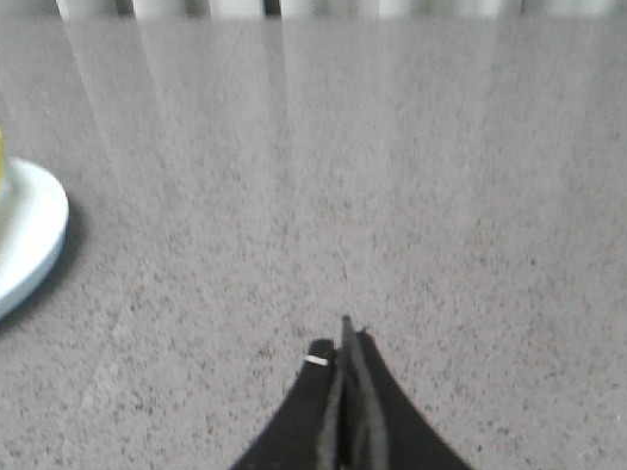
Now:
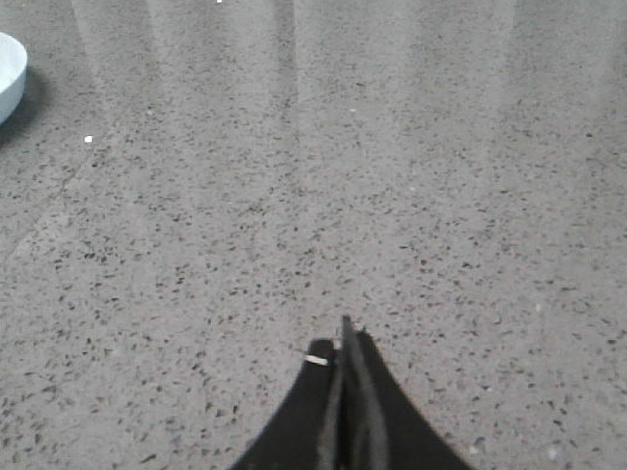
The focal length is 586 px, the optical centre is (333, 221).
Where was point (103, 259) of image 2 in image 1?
[150, 410]
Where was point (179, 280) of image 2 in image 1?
[209, 430]
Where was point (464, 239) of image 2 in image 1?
[426, 380]
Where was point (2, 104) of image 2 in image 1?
[53, 253]
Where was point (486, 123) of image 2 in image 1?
[450, 249]
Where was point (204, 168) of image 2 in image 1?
[221, 309]
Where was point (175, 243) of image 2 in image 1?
[204, 392]
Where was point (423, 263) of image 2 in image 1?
hidden
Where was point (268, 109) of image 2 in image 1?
[270, 237]
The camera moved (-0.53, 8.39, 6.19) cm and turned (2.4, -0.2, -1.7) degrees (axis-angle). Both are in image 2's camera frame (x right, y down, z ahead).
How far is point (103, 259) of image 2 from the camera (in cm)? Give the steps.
Same point in image 1: (150, 410)
Lens distortion: small
Without the rotation = (150, 410) rotated by (-2.4, 0.2, 1.7) degrees = (144, 432)
Parallax in y = 432 - 259 = 173 px
Pixels from centre = 432 - 221 = 211 px
Depth = (focal length * move down - pixels from centre * move ahead) / parallax = (586 * 8.39 - 211 * 6.19) / 173 = (4916.54 - 1306.09) / 173 = 3610.45 / 173 = 20.9 cm
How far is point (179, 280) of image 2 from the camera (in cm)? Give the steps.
Same point in image 1: (209, 430)
Lens distortion: small
Without the rotation = (209, 430) rotated by (-2.4, 0.2, 1.7) degrees = (203, 454)
Parallax in y = 454 - 280 = 174 px
Pixels from centre = 454 - 221 = 233 px
Depth = (focal length * move down - pixels from centre * move ahead) / parallax = (586 * 8.39 - 233 * 6.19) / 174 = (4916.54 - 1442.27) / 174 = 3474.27 / 174 = 20.0 cm
